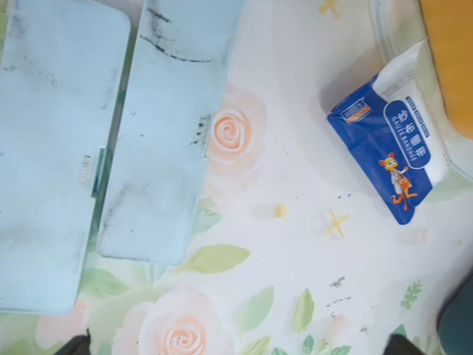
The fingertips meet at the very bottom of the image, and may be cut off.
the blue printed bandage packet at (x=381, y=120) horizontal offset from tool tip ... 11.7 centimeters to the right.
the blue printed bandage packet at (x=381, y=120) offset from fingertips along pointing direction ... 18.5 centimeters.
